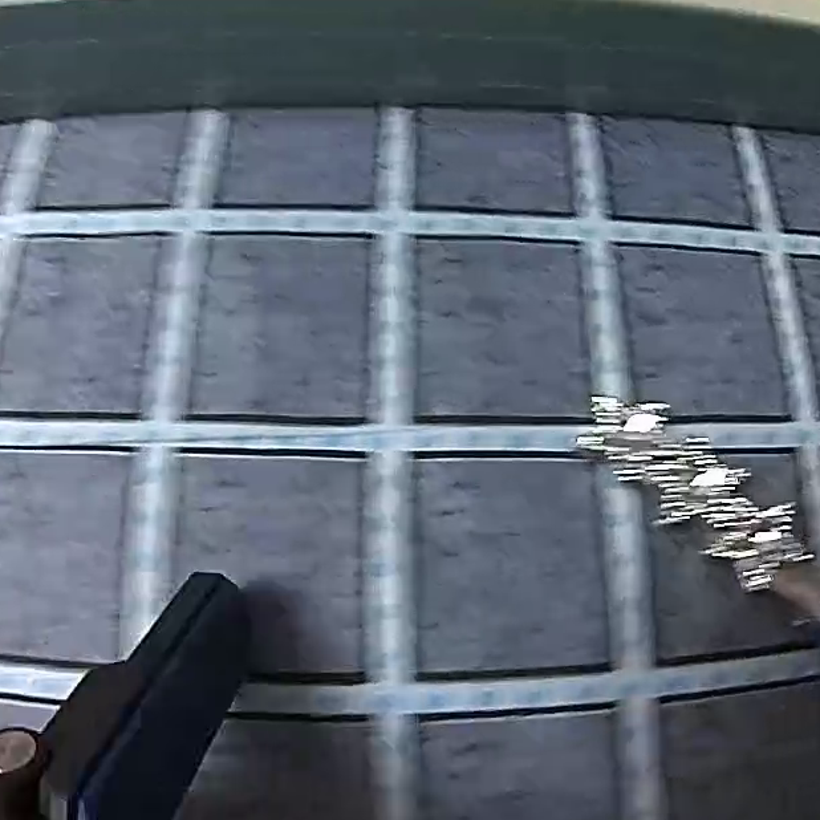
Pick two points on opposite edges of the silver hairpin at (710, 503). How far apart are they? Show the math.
True span ≈ 4.4 cm
Endpoints: (591, 411), (790, 564)
Span in pixels = √((790 - 591)² + (564 - 411)²) = 251 px
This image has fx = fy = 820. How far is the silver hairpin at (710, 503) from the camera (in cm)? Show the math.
Depth = focal length × true span / span in pixels = 820 × 4.4 / 251 = 14.4 cm
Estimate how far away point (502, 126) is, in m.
0.17
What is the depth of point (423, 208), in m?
0.15
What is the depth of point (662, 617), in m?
0.13
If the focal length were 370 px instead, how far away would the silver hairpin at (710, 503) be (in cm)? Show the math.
Depth = focal length × true span / span in pixels = 370 × 4.4 / 251 = 6.5 cm
